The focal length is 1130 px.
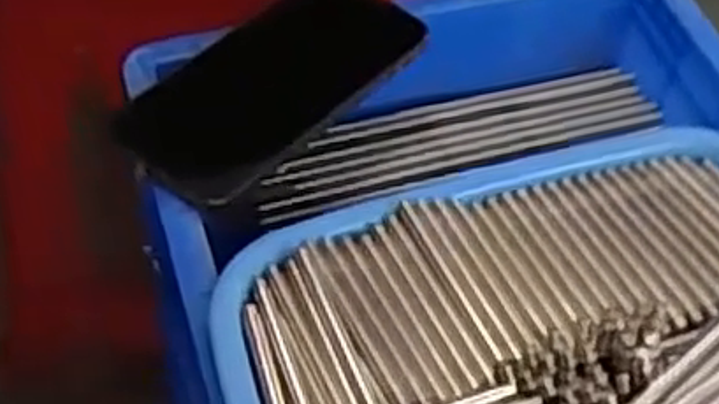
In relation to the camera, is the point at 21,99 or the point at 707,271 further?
the point at 21,99

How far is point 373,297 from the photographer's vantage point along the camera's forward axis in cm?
47.4

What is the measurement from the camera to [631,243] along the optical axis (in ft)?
1.675

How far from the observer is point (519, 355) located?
17.98 inches

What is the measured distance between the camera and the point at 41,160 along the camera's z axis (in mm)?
899

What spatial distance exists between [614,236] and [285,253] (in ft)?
0.494

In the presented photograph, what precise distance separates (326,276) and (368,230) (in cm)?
3.3

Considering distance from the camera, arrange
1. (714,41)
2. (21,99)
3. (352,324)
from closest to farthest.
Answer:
(352,324) < (714,41) < (21,99)

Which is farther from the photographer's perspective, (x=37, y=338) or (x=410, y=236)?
(x=37, y=338)

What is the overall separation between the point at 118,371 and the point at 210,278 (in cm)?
57.3

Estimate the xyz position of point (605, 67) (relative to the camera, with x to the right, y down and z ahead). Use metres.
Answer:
(0.141, -0.077, 0.645)

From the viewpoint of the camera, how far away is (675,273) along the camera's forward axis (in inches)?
19.73

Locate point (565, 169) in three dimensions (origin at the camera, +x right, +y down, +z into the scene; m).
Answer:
(0.097, -0.015, 0.534)

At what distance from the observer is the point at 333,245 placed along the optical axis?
48.1cm

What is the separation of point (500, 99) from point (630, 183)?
0.405 feet

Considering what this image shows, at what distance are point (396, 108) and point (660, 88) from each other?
14.6 centimetres

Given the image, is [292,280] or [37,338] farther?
[37,338]

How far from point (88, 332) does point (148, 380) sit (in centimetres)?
6.9

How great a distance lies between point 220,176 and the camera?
0.504 metres

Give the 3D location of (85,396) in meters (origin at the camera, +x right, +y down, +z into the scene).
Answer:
(-0.248, 0.176, 1.026)

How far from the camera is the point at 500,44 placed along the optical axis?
24.33 inches

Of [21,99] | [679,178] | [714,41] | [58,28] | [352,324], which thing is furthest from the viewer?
[21,99]

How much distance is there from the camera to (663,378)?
17.31 inches
